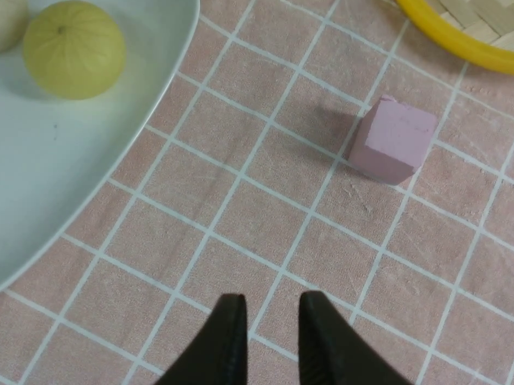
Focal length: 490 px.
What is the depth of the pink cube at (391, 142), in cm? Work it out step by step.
True size ≈ 4.8 cm
Edges: (377, 179), (407, 105)
Size in the image = √((407 − 377)² + (179 − 105)²) = 80 px
Depth = focal length × true size / size in the image = 490 × 4.8 / 80 = 29.4 cm
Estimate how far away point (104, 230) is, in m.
0.29
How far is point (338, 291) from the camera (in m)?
0.29
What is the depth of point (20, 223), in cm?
28.1
